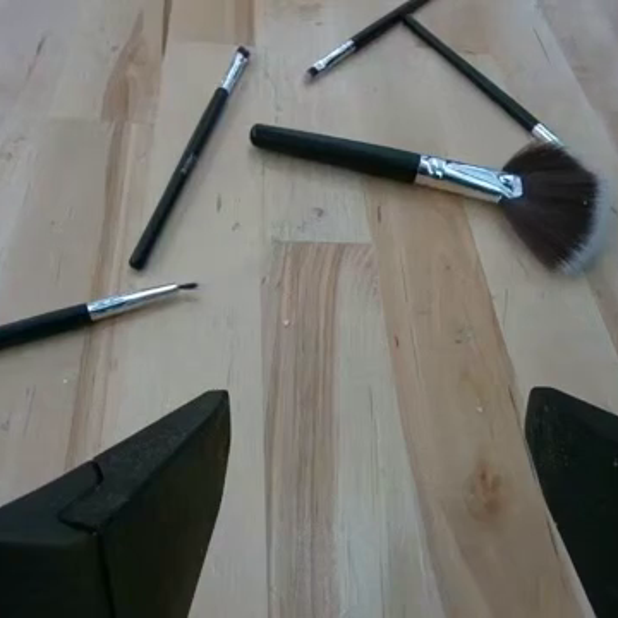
<question>Which side edge of the image is the long black thin-handled paintbrush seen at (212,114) not close to, right or left?</question>
<answer>Right</answer>
<question>Swinging the camera to the left, is the long black thin-handled paintbrush lost from view earlier or later than the middle of the current shot?</question>
<answer>Later</answer>
